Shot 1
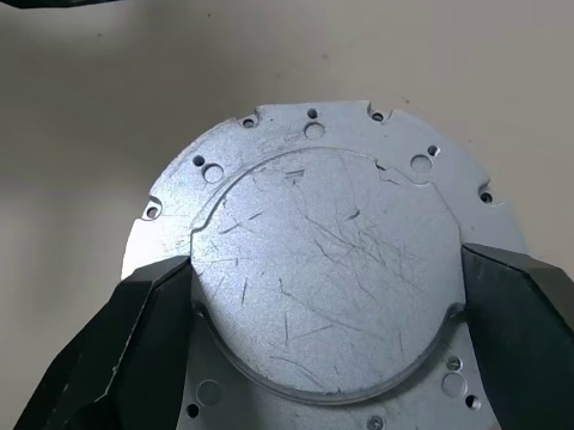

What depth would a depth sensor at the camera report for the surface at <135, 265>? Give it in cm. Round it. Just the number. 10
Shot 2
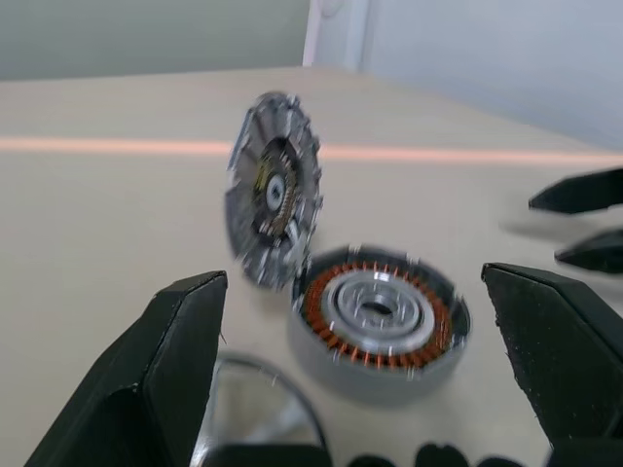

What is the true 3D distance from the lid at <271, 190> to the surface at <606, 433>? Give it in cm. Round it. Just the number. 14
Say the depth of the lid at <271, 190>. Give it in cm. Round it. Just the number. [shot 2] 17
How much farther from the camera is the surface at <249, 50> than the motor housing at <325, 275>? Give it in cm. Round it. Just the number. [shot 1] 7
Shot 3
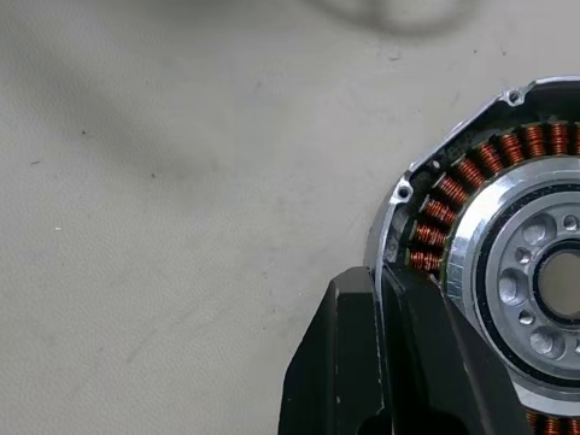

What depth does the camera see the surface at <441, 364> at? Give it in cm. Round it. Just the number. 6
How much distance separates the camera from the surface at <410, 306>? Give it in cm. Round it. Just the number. 7
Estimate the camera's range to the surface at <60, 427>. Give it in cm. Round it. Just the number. 11
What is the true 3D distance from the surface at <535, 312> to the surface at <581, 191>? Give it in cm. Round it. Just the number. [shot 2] 23
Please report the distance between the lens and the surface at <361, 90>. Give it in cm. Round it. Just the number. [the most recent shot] 14
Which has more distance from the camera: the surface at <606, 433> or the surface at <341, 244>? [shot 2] surface at <341, 244>
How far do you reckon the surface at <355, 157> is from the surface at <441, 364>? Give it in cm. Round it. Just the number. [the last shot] 8
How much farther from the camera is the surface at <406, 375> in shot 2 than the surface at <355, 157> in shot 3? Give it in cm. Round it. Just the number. 2
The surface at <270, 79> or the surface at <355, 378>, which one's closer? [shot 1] surface at <355, 378>
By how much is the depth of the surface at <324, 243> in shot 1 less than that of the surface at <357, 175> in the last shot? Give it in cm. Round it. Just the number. 4
